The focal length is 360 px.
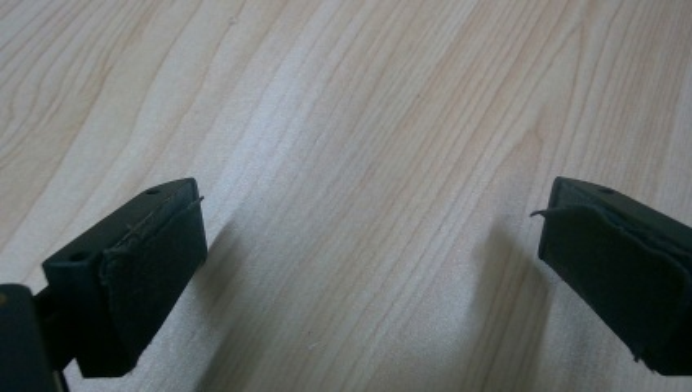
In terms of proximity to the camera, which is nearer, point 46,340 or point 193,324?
point 46,340

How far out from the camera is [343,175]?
0.353 feet

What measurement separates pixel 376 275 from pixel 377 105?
0.182 feet

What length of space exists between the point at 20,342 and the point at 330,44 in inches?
4.51

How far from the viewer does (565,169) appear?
0.109 m

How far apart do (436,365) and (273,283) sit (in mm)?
47

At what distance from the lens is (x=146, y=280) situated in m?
0.064

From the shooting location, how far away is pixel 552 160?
110 millimetres

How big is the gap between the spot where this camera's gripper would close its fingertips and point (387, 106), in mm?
32

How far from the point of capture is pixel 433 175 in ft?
0.354

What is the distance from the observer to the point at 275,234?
10.0 centimetres

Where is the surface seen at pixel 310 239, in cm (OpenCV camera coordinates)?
(-1.0, 1.2, 10.0)

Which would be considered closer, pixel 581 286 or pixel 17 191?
pixel 581 286

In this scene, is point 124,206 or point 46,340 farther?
point 124,206

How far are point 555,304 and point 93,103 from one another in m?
0.153

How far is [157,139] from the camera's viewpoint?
0.111 m

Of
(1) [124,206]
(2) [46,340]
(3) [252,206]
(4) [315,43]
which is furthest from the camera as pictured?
(4) [315,43]

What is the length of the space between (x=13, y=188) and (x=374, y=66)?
0.388ft

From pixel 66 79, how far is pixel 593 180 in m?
0.175

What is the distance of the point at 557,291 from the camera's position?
9.5cm

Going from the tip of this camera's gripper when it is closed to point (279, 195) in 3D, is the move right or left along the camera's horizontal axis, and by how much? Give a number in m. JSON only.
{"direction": "left", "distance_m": 0.029}

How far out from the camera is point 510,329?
92mm

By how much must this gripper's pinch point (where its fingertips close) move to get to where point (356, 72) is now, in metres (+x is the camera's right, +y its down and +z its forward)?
(-0.006, -0.044, 0.010)

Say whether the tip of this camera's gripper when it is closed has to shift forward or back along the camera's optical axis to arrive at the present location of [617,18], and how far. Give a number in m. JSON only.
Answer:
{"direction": "forward", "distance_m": 0.021}

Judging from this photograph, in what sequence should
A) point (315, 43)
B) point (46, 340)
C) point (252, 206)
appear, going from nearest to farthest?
point (46, 340) < point (252, 206) < point (315, 43)

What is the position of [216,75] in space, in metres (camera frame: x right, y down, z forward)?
(-0.044, -0.041, 0.121)

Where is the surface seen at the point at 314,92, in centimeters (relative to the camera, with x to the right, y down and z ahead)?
(-1.1, -3.5, 11.9)
